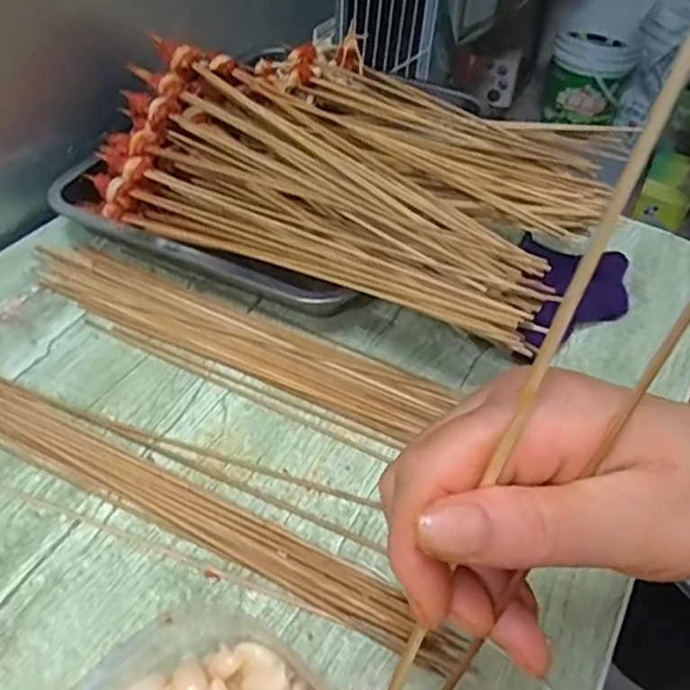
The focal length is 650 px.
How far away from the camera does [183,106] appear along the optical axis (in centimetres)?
56.4

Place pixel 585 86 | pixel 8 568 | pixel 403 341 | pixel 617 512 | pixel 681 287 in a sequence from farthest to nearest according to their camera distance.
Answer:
pixel 585 86
pixel 681 287
pixel 403 341
pixel 8 568
pixel 617 512

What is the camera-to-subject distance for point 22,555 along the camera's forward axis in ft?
1.220

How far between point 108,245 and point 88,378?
0.160 meters

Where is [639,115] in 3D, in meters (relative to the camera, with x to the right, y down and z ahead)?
(1.145, -0.892, 2.527)

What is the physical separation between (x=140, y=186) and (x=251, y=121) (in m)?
0.116

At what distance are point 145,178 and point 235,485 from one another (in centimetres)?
28.3

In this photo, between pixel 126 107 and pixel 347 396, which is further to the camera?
pixel 126 107

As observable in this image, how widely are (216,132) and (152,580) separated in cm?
37.3

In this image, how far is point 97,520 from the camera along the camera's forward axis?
0.388 meters

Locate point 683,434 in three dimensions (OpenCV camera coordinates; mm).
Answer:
(92, 24, 177)

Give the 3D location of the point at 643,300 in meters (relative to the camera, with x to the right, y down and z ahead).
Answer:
(0.256, -0.038, 0.558)

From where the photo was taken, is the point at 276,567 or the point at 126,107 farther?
the point at 126,107

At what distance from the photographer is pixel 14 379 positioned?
0.462 m

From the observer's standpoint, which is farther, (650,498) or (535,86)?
(535,86)

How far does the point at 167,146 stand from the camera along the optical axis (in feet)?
1.843

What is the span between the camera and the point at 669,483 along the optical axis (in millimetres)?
172

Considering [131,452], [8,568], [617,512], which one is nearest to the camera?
[617,512]

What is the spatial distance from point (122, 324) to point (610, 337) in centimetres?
38.7

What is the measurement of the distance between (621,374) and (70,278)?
0.447 meters

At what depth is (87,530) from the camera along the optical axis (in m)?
0.384

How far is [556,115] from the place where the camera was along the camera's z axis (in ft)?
8.141

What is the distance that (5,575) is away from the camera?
0.364 meters
